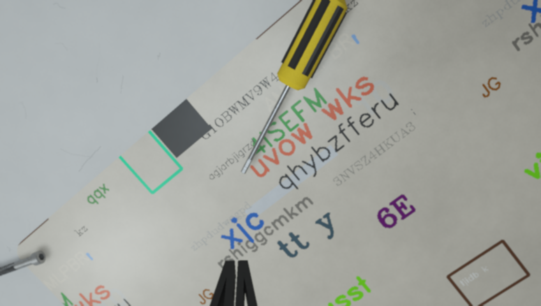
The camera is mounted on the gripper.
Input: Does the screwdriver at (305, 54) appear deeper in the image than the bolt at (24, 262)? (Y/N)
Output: N.
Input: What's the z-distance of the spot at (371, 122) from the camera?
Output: ~26.5 centimeters.
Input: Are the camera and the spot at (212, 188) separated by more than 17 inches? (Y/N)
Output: N.
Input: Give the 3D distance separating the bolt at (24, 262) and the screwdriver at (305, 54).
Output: ~23.9 centimeters.
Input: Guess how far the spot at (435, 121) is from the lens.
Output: ~26.3 centimeters.
